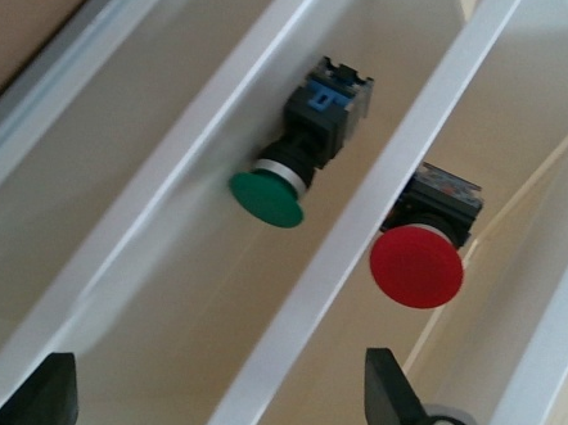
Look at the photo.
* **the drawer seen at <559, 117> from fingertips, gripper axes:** 0.15 m right, 0.08 m up, 0.08 m forward
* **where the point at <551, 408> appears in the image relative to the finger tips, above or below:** below
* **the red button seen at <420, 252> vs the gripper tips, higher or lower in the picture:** higher
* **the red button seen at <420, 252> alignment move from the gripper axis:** 0.08 m right, 0.03 m up
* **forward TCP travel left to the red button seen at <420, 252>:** 0.04 m
